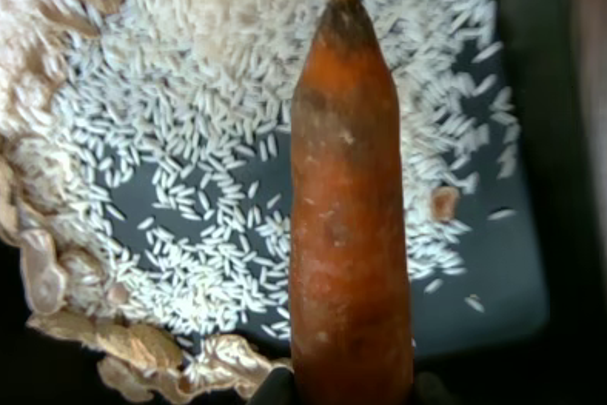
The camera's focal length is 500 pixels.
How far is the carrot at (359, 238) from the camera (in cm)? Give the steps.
Physical span: about 1.8 cm
Endpoints: (291, 243), (404, 236)
Span in the image = sqrt((404 - 291)^2 + (243 - 236)^2) = 113 px
Distance from the camera = focal length * physical span / span in the image = 500 * 1.8 / 113 = 8.0 cm
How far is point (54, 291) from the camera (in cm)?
16.8
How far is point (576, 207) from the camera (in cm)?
14.7
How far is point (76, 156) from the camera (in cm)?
15.3
